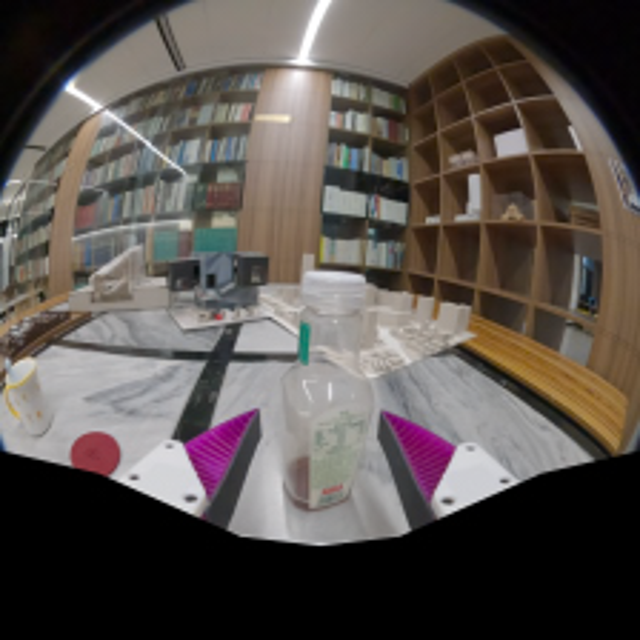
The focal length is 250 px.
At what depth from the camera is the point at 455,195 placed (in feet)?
6.087

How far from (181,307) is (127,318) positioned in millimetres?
225

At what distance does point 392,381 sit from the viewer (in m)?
0.445

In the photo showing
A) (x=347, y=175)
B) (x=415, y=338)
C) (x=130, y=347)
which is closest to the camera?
(x=130, y=347)

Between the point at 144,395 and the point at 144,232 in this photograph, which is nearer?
the point at 144,395

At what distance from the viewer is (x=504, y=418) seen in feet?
0.997

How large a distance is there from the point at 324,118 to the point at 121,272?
2.382 metres

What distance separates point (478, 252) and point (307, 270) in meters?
1.716

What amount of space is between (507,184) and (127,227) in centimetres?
350.8

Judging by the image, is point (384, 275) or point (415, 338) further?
point (384, 275)

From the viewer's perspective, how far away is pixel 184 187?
6.204 feet

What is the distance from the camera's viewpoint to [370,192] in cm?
267.7

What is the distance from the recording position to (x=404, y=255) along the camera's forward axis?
102.22 inches

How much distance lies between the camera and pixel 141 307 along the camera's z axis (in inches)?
30.92

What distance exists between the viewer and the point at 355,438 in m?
0.162

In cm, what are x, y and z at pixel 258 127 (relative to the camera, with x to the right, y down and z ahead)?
(-61.0, -189.6, 185.3)

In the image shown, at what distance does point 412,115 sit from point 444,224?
62.04 inches

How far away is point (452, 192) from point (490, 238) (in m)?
0.683

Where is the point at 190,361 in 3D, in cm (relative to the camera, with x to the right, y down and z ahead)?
(-26.4, 8.5, 45.2)

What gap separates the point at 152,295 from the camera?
0.795 metres

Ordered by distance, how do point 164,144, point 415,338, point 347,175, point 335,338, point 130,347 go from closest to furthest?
point 335,338 < point 130,347 < point 415,338 < point 164,144 < point 347,175

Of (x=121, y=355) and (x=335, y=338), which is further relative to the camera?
(x=121, y=355)

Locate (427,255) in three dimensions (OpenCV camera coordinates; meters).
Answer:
(1.195, -0.712, 2.558)
